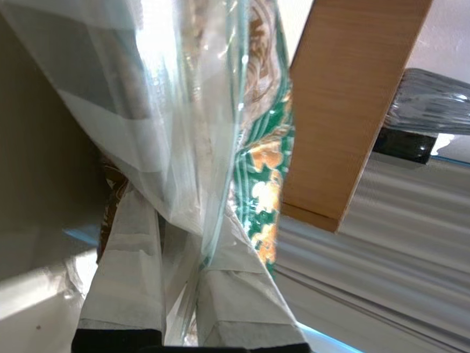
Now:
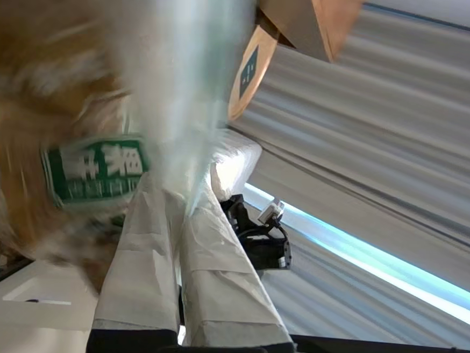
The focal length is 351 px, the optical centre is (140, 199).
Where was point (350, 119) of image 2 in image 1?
[355, 239]
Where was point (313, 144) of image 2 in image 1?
[322, 263]
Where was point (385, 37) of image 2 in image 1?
[372, 165]
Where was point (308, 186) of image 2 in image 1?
[324, 306]
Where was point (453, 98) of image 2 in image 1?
[450, 219]
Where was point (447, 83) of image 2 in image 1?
[440, 205]
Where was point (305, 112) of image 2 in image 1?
[308, 233]
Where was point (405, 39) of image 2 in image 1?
[390, 166]
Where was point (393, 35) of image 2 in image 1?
[378, 162]
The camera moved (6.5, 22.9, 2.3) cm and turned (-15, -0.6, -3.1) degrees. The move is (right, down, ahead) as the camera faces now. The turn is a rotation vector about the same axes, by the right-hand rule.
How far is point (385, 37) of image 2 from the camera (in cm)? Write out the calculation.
In image 1: (372, 165)
Lens distortion: small
Corrected for the turn = (372, 165) rotated by (15, 0.6, 3.1) degrees = (395, 81)
Disparity in y = 81 - 37 = 44 px
Pixels from centre = 81 - 199 = -118 px
Depth = (focal length * move down - pixels from centre * move ahead) / disparity = (351 * 22.9 - (-118) * 2.3) / 44 = (8037.9 - (-271.4)) / 44 = 8309.3 / 44 = 188.8 cm
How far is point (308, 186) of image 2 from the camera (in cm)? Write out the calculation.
In image 1: (324, 306)
Lens distortion: small
Corrected for the turn = (324, 306) rotated by (15, 0.6, 3.1) degrees = (317, 221)
Disparity in y = 221 - 186 = 35 px
Pixels from centre = 221 - 199 = 22 px
Depth = (focal length * move down - pixels from centre * move ahead) / disparity = (351 * 22.9 - 22 * 2.3) / 35 = (8037.9 - 50.6) / 35 = 7987.3 / 35 = 228.2 cm
